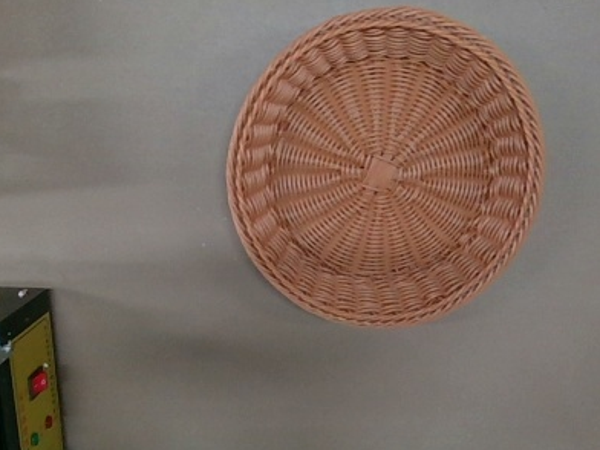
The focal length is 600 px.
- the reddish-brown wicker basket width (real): 289 millimetres
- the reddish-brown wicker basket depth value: 592 millimetres
